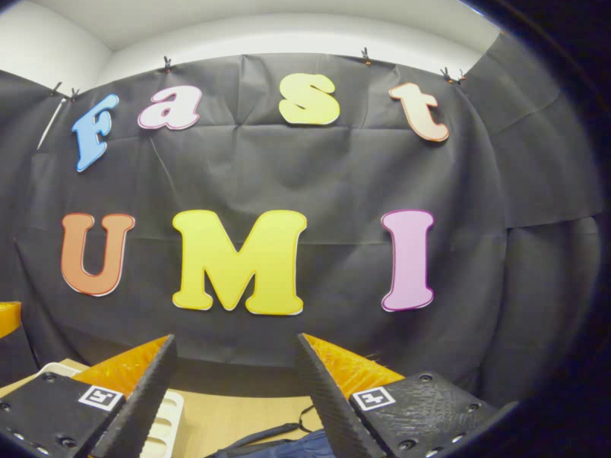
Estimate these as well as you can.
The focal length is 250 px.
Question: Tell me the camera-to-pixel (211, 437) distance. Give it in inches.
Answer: 14.6

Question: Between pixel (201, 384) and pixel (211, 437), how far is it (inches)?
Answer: 7.8

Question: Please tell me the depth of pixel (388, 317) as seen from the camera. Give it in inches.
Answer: 24.3

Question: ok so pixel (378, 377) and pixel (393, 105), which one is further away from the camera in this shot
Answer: pixel (393, 105)

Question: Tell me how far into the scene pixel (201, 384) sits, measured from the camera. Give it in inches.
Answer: 21.0

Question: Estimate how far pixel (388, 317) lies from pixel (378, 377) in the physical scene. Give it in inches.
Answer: 23.4

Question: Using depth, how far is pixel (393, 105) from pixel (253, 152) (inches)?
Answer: 20.1

